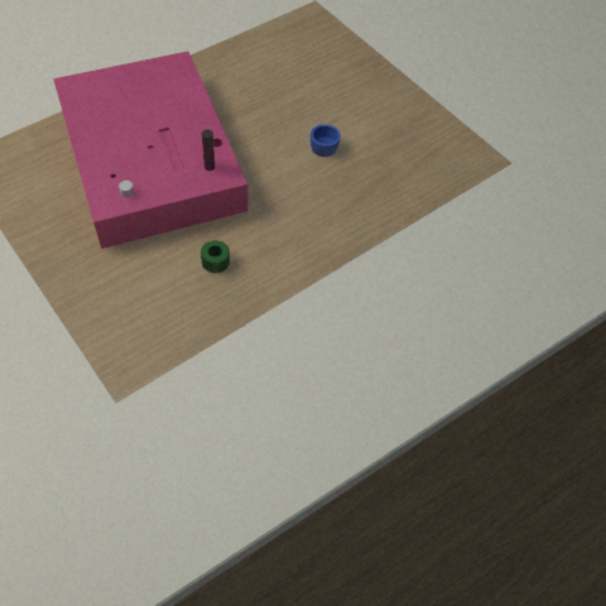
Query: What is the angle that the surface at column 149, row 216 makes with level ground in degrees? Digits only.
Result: 90
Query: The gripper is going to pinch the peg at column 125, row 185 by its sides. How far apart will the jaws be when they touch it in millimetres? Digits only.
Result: 13
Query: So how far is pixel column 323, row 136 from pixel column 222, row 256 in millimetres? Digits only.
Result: 212
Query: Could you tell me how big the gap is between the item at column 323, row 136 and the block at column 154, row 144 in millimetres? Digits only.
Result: 95
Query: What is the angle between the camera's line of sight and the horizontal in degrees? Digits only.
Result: 57
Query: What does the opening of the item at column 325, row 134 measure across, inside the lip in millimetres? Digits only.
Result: 28
